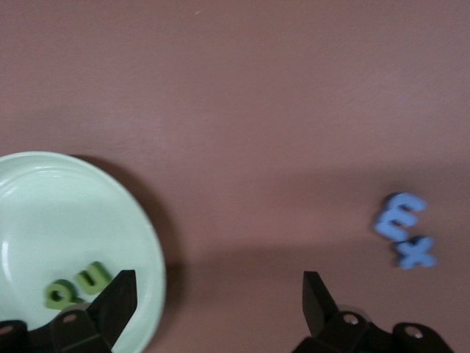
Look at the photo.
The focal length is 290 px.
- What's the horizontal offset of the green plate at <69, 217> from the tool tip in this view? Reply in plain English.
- 13.6 cm to the left to line up with the green plate at <69, 217>.
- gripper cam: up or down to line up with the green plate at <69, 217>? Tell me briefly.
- Up.
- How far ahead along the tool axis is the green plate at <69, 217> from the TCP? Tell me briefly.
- Roughly 8.3 cm.
